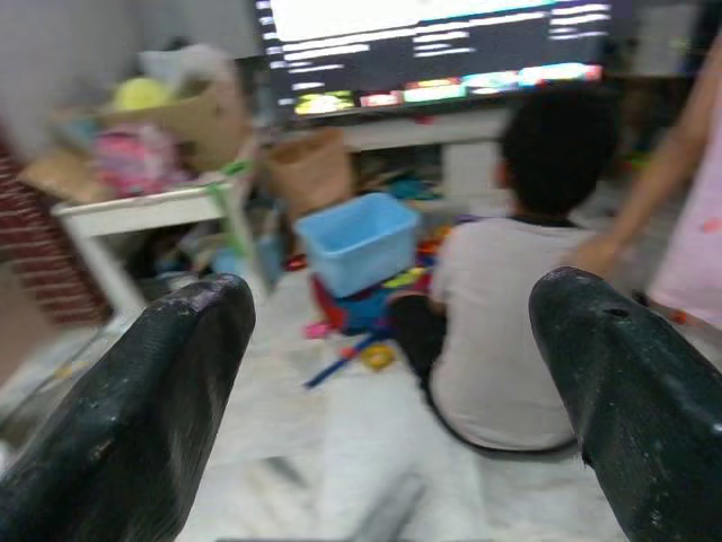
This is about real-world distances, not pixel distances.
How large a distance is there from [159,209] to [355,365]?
2.127ft

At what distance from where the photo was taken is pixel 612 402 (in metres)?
0.07

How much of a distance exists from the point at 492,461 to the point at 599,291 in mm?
919

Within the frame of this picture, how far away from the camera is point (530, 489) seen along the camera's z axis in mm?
854

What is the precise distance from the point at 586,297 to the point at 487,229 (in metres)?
0.69

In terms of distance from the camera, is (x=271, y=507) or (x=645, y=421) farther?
(x=271, y=507)

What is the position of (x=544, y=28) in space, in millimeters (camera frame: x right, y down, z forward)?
(585, -780, 1473)

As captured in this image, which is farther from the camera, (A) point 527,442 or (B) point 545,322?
(A) point 527,442

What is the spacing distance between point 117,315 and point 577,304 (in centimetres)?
157.5

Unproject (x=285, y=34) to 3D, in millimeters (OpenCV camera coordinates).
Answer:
(-261, -790, 1532)

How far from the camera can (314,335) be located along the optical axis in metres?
1.23

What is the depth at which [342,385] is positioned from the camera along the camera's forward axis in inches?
42.97

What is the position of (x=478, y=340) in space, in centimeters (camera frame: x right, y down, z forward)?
(19.4, 11.9, 77.1)

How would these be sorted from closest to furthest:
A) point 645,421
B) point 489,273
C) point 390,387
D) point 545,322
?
point 645,421 < point 545,322 < point 489,273 < point 390,387

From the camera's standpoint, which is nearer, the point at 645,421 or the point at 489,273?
the point at 645,421

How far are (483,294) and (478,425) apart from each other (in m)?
0.26

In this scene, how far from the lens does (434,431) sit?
0.96m

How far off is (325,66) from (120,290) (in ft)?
3.25

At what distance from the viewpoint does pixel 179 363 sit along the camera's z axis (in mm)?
66

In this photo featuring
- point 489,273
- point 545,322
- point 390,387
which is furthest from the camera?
point 390,387

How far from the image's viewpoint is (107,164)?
46.08 inches

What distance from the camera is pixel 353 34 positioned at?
1.52 m

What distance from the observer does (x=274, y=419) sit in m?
1.04
